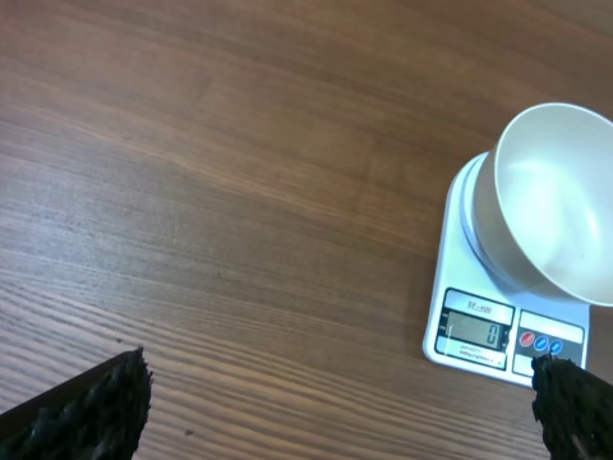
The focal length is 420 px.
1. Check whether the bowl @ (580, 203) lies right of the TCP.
yep
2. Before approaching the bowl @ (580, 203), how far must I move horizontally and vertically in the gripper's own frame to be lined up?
right by 0.217 m / down by 0.076 m
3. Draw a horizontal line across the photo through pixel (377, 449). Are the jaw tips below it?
nope
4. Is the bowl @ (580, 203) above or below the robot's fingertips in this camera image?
above
